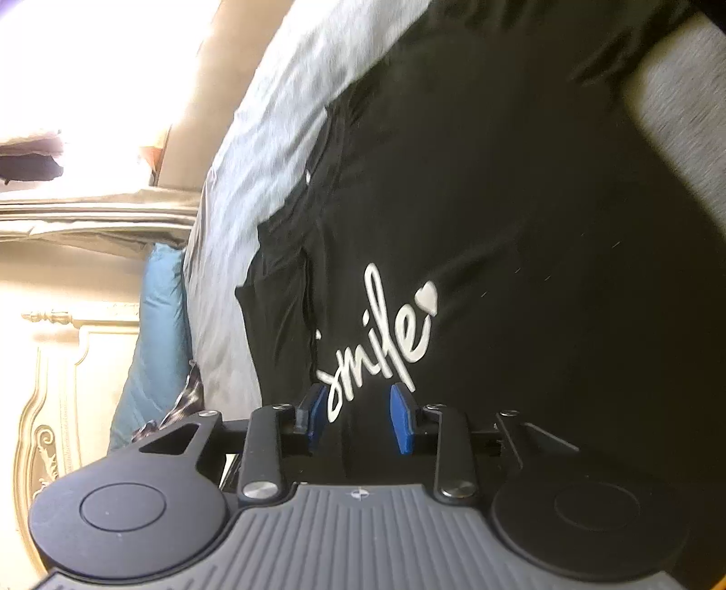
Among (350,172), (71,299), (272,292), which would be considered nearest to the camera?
(350,172)

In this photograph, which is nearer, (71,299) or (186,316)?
(186,316)

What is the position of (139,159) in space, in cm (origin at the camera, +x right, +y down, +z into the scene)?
(-121.2, -82.0, 142.8)

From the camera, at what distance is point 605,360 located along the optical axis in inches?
4.33

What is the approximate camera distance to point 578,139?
0.378 ft

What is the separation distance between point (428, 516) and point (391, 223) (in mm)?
193

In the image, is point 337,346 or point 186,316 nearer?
point 337,346

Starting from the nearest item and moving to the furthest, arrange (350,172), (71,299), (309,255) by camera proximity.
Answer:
(350,172), (309,255), (71,299)

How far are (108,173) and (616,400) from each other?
7.033 ft

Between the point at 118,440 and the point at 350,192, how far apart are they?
3.480ft

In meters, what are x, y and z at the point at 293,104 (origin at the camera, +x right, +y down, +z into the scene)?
(-0.084, -0.257, 0.364)

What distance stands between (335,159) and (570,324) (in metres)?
0.232

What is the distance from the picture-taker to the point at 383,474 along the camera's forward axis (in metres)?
0.209

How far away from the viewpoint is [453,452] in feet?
0.227

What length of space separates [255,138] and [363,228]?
1.191 feet

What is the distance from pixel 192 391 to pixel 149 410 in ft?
0.598

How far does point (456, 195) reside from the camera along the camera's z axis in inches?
6.88

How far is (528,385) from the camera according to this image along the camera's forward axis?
139mm

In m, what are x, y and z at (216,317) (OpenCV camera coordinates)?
(-0.272, 0.017, 0.599)

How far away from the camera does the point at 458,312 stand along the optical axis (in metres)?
0.174

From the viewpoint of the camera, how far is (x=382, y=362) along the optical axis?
221 mm

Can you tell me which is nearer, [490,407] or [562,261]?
[562,261]

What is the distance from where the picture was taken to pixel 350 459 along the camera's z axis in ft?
0.807
